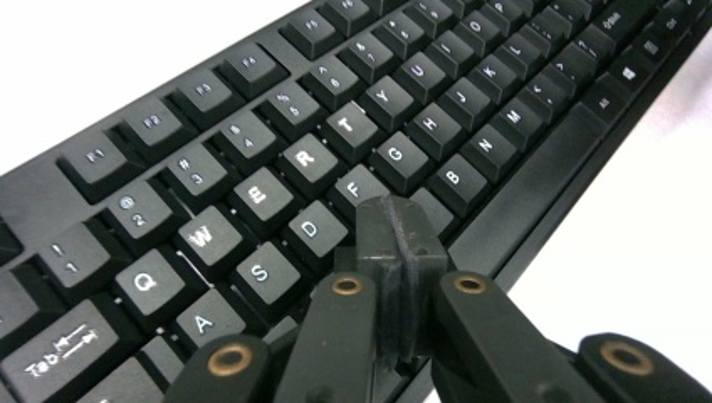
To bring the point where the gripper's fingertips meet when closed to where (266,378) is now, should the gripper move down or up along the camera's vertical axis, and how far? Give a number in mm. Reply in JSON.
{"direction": "down", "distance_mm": 18}

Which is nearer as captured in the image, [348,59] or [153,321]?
[153,321]

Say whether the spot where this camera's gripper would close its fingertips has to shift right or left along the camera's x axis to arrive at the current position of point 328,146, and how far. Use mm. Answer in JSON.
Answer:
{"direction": "left", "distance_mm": 19}

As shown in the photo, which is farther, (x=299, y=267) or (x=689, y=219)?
(x=689, y=219)

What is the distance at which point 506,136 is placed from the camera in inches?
5.17

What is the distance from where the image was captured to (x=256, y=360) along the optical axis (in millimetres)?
53

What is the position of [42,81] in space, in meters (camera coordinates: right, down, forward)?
(-0.120, -0.046, 0.138)

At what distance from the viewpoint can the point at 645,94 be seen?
15.5 cm

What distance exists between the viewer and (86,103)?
0.450 ft

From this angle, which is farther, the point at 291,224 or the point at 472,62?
the point at 472,62

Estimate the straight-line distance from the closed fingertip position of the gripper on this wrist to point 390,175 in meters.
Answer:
0.017

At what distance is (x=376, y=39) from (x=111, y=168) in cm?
10.0

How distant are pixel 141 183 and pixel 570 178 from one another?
14.2cm

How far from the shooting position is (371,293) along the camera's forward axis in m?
0.065

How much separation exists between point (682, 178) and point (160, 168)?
21.0 cm

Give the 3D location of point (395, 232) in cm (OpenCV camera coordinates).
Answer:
(0.9, 0.7, 8.3)

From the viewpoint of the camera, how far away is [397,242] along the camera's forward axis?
0.260ft

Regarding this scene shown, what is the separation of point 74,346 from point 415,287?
0.083 metres

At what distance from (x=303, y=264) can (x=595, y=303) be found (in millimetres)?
107

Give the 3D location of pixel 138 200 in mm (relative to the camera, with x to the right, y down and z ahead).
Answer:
(-62, 0, 103)

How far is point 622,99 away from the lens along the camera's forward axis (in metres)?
0.148

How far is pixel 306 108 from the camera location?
122mm

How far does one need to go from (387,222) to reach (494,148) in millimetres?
63

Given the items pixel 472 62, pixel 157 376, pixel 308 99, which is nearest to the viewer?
pixel 157 376

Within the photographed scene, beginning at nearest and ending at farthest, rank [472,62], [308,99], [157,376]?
[157,376] → [308,99] → [472,62]

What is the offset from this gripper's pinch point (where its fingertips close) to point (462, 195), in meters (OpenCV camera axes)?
(0.025, -0.010, 0.005)

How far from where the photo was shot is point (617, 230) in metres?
0.145
